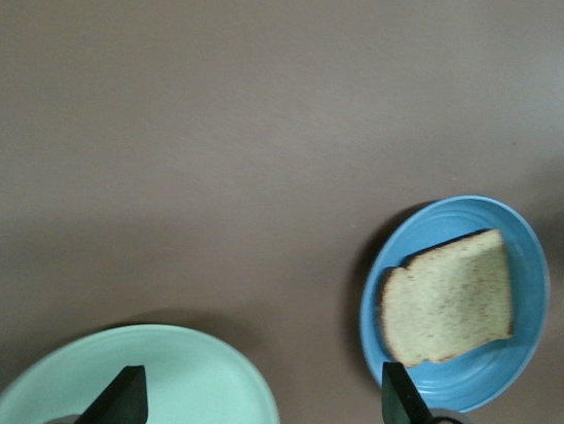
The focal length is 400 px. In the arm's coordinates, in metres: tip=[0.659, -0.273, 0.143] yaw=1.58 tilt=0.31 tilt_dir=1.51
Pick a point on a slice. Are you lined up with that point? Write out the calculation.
Slice: pixel (445, 305)
Where the gripper would land: (219, 284)
Gap right in the image ≈ 0.197 m
Gap up in the image ≈ -0.035 m
Image right, in the arm's axes = (cos(yaw), sin(yaw)) = (cos(1.58), sin(1.58)) = (-0.009, 1.000)
Image up, in the arm's axes = (-sin(yaw), cos(yaw)) = (-1.000, -0.009)
Move = gap right × image right + gap up × image up = 0.197 × (-0.009, 1.000) + (-0.035) × (-1.000, -0.009) = (0.033, 0.197) m
New position = tip + move = (0.659, -0.273) + (0.033, 0.197) = (0.692, -0.076) m
Length of the move = √(0.033² + 0.197²) = 0.200 m
Lined up (within 0.02 m)? 0.200 ≥ 0.02, so no
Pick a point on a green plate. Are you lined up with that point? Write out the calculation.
Green plate: pixel (214, 416)
Where the gripper would land: (219, 284)
Gap right in the image ≈ -0.010 m
Gap up in the image ≈ -0.102 m
Image right, in the arm's axes = (cos(yaw), sin(yaw)) = (cos(1.58), sin(1.58)) = (-0.009, 1.000)
Image up, in the arm's axes = (-sin(yaw), cos(yaw)) = (-1.000, -0.009)
Move = gap right × image right + gap up × image up = -0.010 × (-0.009, 1.000) + (-0.102) × (-1.000, -0.009) = (0.102, -0.009) m
New position = tip + move = (0.659, -0.273) + (0.102, -0.009) = (0.761, -0.282) m
Length of the move = √(0.102² + (-0.009)²) = 0.102 m
Lined up (within 0.02 m)? 0.102 ≥ 0.02, so no
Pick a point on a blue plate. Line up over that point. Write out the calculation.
Blue plate: pixel (463, 383)
Where the gripper would land: (219, 284)
Gap right in the image ≈ 0.222 m
Gap up in the image ≈ -0.115 m
Image right, in the arm's axes = (cos(yaw), sin(yaw)) = (cos(1.58), sin(1.58)) = (-0.009, 1.000)
Image up, in the arm's axes = (-sin(yaw), cos(yaw)) = (-1.000, -0.009)
Move = gap right × image right + gap up × image up = 0.222 × (-0.009, 1.000) + (-0.115) × (-1.000, -0.009) = (0.113, 0.223) m
New position = tip + move = (0.659, -0.273) + (0.113, 0.223) = (0.772, -0.050) m
Length of the move = √(0.113² + 0.223²) = 0.250 m
Already lined up (within 0.02 m)? 0.250 ≥ 0.02, so no
